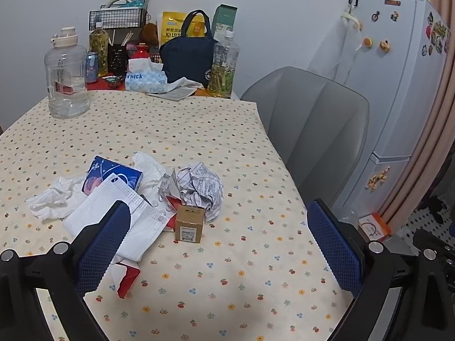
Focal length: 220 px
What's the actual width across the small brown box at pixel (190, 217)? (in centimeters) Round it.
3 cm
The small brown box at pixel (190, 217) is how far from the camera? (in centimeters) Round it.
24 cm
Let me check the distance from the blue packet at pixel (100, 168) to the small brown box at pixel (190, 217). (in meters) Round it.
0.13 m
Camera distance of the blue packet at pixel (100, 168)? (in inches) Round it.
10 in
